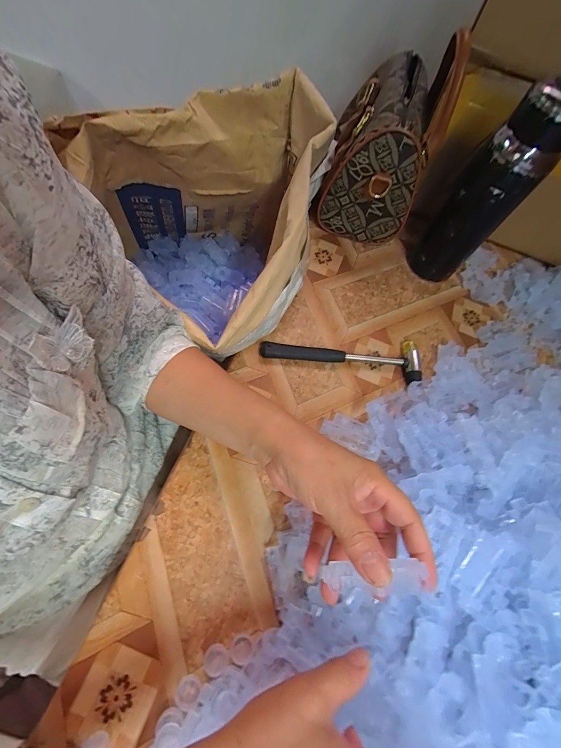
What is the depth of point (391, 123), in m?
0.390
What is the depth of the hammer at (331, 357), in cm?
39.6
